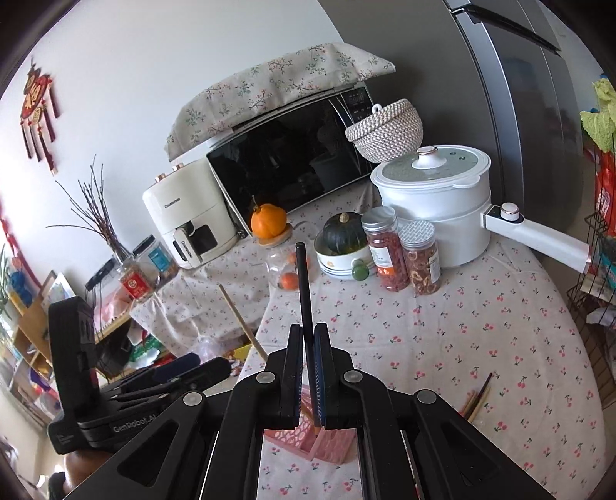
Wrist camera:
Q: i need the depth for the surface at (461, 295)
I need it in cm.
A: 34.0
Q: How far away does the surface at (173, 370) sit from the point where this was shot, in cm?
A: 19.6
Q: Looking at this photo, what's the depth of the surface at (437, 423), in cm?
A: 5.3
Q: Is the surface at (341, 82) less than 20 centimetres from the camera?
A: no
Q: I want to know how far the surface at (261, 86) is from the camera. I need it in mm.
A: 408
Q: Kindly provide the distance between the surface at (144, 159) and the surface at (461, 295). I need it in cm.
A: 104.4
